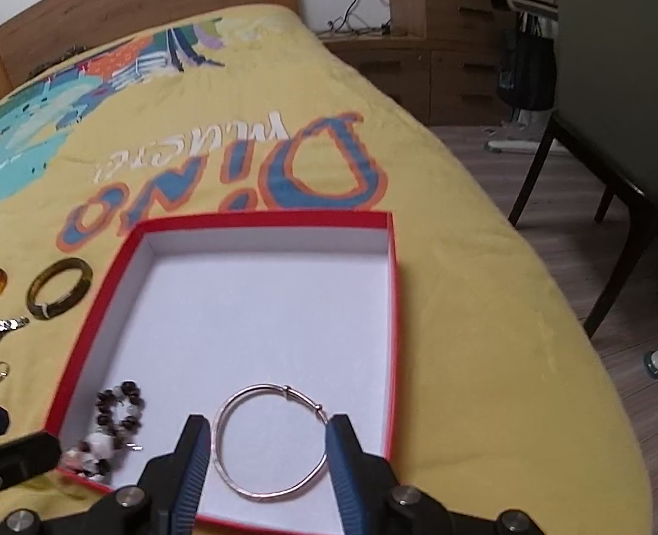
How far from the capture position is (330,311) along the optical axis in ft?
0.84

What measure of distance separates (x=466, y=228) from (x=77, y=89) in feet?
4.34

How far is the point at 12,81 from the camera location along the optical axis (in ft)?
4.07

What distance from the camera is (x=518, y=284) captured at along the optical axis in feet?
0.92

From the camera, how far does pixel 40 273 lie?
30.6 centimetres

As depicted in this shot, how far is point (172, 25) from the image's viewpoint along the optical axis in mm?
1151

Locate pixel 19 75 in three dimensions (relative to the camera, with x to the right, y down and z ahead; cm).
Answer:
(-146.0, -107.5, 123.6)

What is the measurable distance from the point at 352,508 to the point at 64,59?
79.45 inches

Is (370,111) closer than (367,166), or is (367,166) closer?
(367,166)

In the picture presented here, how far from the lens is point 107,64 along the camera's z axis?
3.527 feet

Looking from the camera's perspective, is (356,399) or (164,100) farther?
(164,100)

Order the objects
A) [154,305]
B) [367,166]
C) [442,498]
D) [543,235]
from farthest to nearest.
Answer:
[543,235], [367,166], [154,305], [442,498]

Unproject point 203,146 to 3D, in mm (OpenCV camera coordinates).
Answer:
(-159, -164, 461)

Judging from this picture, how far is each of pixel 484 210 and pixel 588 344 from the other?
16.8 centimetres

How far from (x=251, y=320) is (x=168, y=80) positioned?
83.3 centimetres

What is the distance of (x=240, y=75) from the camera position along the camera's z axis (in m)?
0.76

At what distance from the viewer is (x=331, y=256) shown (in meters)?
0.29
